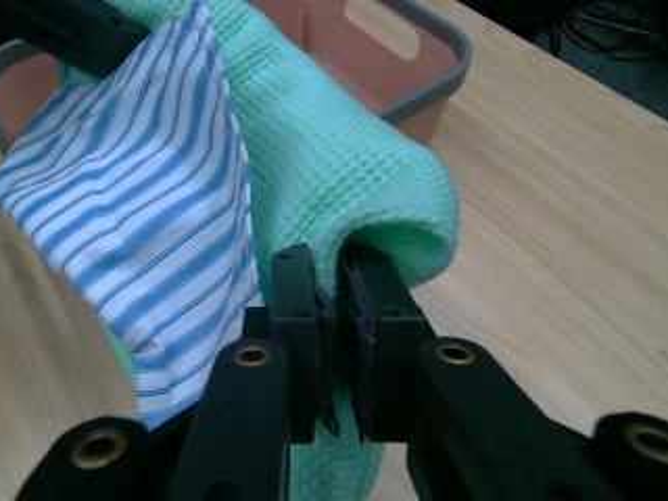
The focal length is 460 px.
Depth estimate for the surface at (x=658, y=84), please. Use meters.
1.486 meters
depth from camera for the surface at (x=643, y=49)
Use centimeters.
157.3 centimeters
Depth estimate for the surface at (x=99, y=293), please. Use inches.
4.6 inches
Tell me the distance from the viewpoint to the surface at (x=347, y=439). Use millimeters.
90 millimeters
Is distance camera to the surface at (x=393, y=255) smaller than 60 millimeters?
no
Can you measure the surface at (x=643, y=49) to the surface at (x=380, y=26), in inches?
62.2 inches
